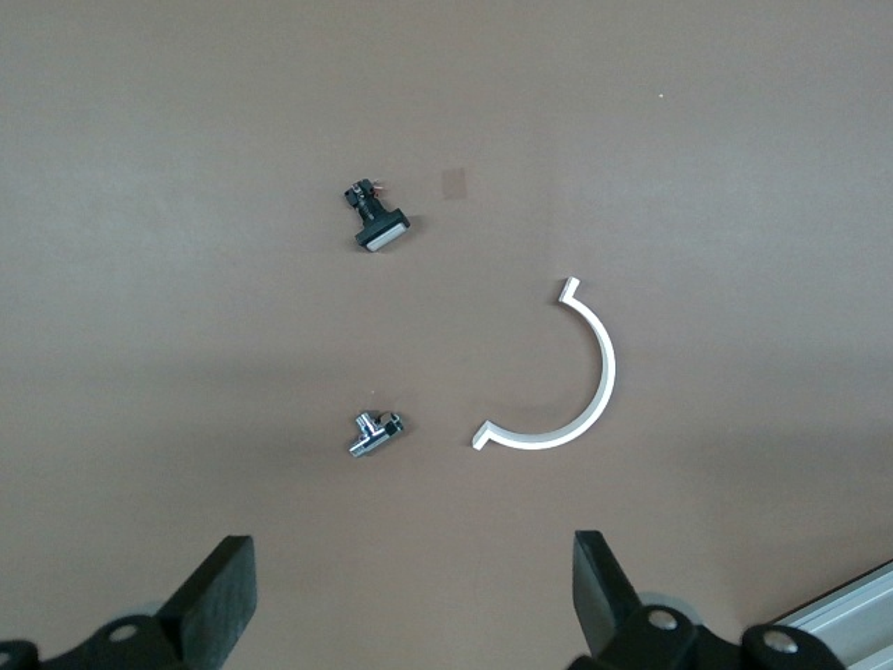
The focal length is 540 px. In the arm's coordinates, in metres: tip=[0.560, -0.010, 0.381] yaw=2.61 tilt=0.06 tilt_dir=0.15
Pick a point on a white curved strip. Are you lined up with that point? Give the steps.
White curved strip: at (578, 426)
Going straight down, the gripper lands at: (457, 355)
Gap right in the picture ≈ 0.119 m
Gap up in the picture ≈ -0.070 m
Picture right, in the arm's axes = (cos(yaw), sin(yaw)) = (cos(2.61), sin(2.61)) = (-0.862, 0.507)
Picture up, in the arm's axes = (-sin(yaw), cos(yaw)) = (-0.507, -0.862)
Move = gap right × picture right + gap up × picture up = 0.119 × (-0.862, 0.507) + (-0.070) × (-0.507, -0.862) = (-0.067, 0.121) m
New position = tip + move = (0.560, -0.010) + (-0.067, 0.121) = (0.493, 0.111) m
Distance to move = √((-0.067)² + 0.121²) = 0.138 m
Lined up (within 0.02 m)? 0.138 ≥ 0.02, so no
